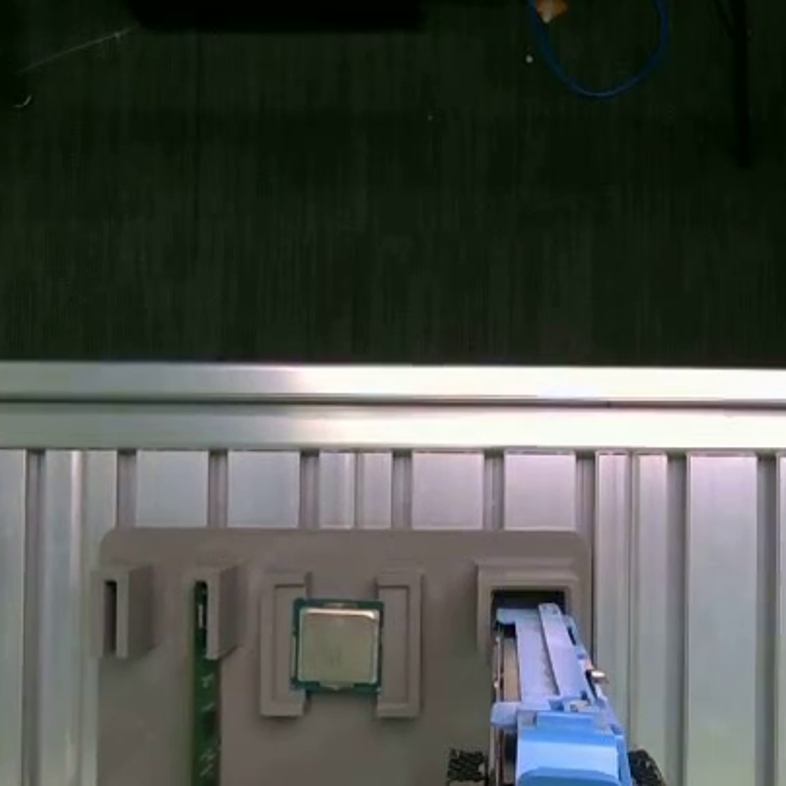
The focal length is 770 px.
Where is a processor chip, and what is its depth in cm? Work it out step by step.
Position in the image: (335, 648)
Edges: (335, 690), (338, 599)
Size in pixels = √((338 − 335)² + (690 − 599)²) = 91 px
True size ≈ 3.7 cm
Depth = focal length × true size ÷ size in pixels = 770 × 3.7 ÷ 91 = 31.3 cm
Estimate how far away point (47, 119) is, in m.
1.143
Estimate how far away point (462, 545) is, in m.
0.325
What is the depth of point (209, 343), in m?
1.138
